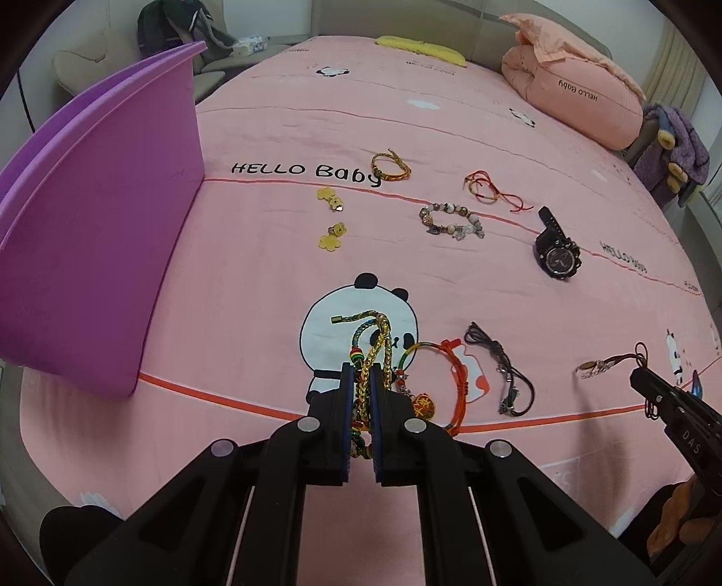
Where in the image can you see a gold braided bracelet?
[372,356]

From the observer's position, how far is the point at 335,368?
0.667ft

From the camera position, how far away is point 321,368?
20.1cm

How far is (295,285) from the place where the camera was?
0.766 feet

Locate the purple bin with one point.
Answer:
(103,234)

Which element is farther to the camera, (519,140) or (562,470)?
(519,140)

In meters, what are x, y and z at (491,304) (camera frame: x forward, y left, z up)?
(0.247, -0.125, -0.003)

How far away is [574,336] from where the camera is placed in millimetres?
241

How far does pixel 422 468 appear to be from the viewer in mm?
64

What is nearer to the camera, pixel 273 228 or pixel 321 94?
pixel 273 228

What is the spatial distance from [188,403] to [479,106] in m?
0.874

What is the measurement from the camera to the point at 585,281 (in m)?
0.290

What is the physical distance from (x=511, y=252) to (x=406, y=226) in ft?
0.430

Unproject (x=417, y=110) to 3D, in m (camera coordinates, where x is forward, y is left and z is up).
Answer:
(0.474, -0.116, 0.402)

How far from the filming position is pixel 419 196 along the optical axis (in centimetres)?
31.4

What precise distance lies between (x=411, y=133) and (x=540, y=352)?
1.285 ft

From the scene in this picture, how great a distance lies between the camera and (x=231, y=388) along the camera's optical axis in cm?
18.4

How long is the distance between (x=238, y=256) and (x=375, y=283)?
132 mm

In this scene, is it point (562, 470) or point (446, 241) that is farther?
point (446, 241)
